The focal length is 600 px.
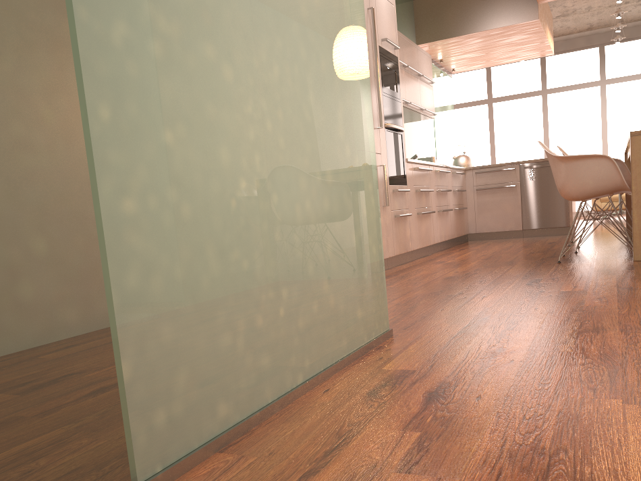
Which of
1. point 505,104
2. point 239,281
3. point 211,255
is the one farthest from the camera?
point 505,104

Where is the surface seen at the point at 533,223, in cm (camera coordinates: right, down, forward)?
(251, -19, 704)

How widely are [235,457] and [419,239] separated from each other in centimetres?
450

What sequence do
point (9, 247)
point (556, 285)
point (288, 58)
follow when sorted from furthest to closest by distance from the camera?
point (556, 285), point (9, 247), point (288, 58)

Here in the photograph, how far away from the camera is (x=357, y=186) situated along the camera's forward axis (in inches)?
77.9

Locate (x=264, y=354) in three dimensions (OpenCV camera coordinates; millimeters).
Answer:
(-133, 270, 1398)

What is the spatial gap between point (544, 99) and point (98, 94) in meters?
11.9

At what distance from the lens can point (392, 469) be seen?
1.03m

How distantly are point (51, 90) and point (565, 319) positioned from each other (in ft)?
8.07

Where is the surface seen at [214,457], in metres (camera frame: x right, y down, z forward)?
(-0.21, 0.43, 1.17)

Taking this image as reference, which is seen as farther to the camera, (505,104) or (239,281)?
(505,104)

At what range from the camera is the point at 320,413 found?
1374mm

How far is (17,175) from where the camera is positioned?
8.66 feet

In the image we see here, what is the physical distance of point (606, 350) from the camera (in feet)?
5.60

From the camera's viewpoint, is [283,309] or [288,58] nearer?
[283,309]

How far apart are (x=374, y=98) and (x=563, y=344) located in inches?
124

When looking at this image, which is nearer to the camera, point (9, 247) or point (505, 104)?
point (9, 247)

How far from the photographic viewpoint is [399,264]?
5.01 m

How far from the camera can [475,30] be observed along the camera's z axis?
7892 mm

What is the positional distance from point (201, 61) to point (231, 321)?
21.4 inches

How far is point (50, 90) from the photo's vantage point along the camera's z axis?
2.84 metres

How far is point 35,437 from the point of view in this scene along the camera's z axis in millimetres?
1389

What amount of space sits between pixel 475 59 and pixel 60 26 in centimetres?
755
